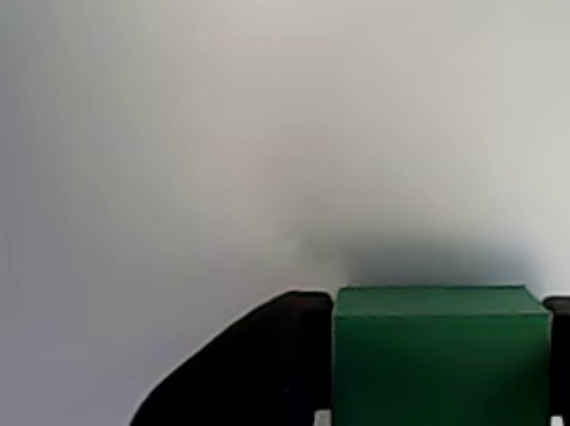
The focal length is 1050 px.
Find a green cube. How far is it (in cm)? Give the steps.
Location: (440, 368)
Edge pixels: (334, 408), (548, 408)
Size in pixels = 548 - 334 = 214 px
Real size ≈ 2.4 cm
Depth = focal length × real size / size in pixels = 1050 × 2.4 / 214 = 11.8 cm
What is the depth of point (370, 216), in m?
0.130
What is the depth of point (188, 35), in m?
0.126
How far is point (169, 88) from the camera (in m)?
0.126
